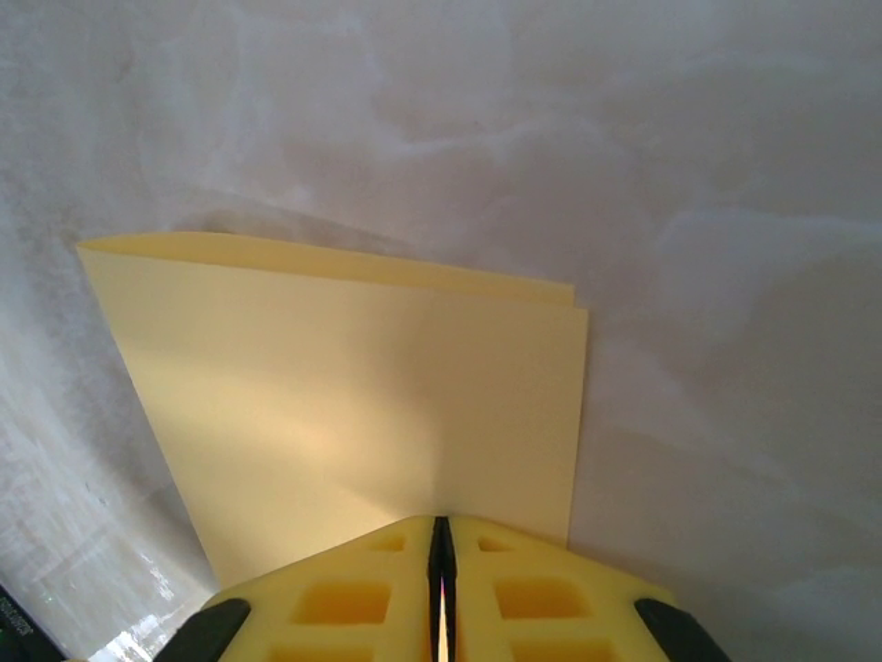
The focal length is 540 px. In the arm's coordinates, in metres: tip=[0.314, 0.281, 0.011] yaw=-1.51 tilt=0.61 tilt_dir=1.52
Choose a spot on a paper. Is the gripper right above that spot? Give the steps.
Paper: pixel (359, 400)
Spot straight below the gripper: (447, 539)
Gap right in the picture ≈ -0.014 m
Gap up in the picture ≈ 0.025 m
Picture right, in the arm's axes = (cos(yaw), sin(yaw)) = (cos(-1.51), sin(-1.51)) = (0.061, -0.998)
Picture up, in the arm's axes = (-sin(yaw), cos(yaw)) = (0.998, 0.061)
Move = gap right × picture right + gap up × picture up = -0.014 × (0.061, -0.998) + 0.025 × (0.998, 0.061) = (0.024, 0.015) m
Goal = tip + move = (0.314, 0.281) + (0.024, 0.015) = (0.338, 0.296) m
Distance to move = √(0.024² + 0.015²) = 0.028 m
Lined up (within 0.02 m)? 0.028 ≥ 0.02, so no
